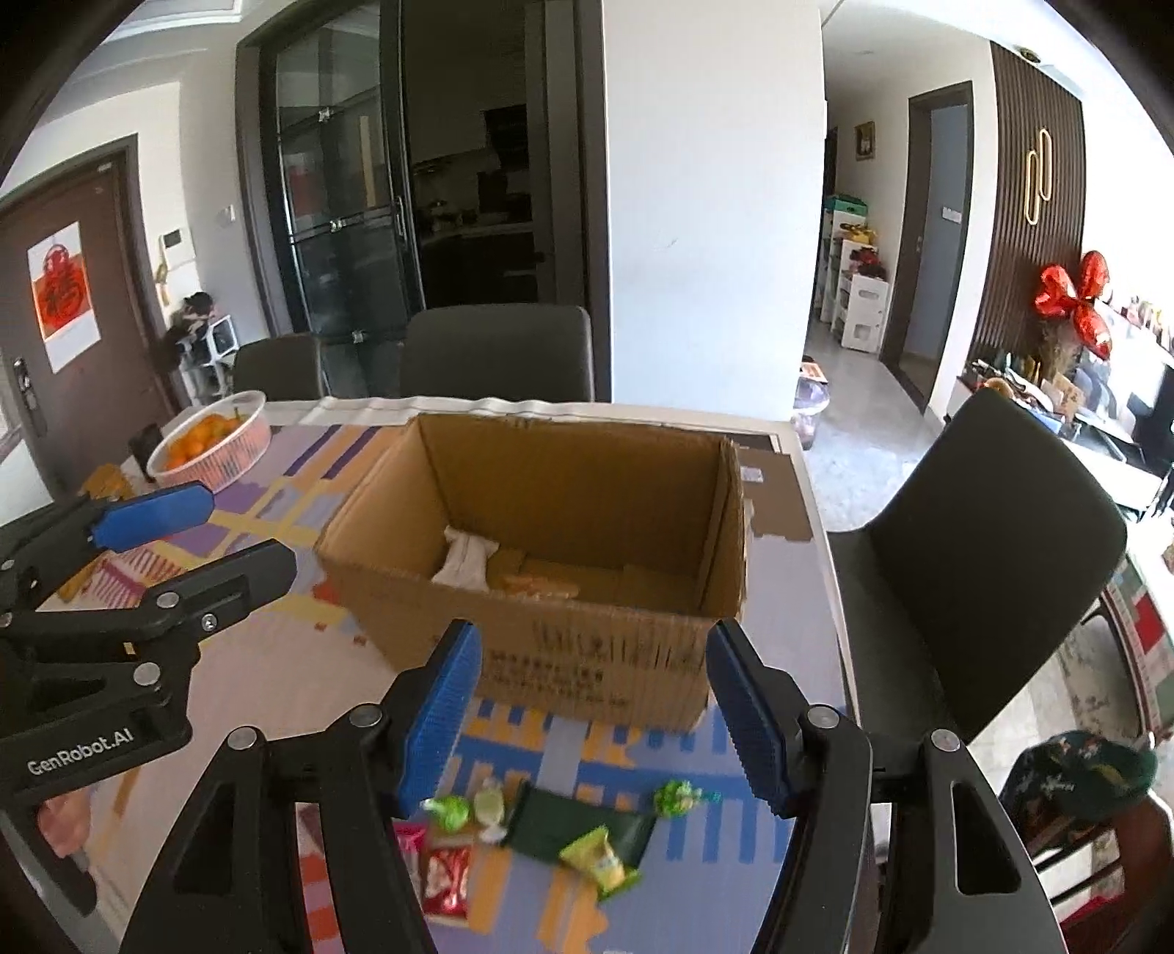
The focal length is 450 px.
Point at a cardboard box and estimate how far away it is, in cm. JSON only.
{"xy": [625, 511], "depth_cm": 34.4}
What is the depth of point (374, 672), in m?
0.32
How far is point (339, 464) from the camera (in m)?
0.56
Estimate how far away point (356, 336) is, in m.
1.66
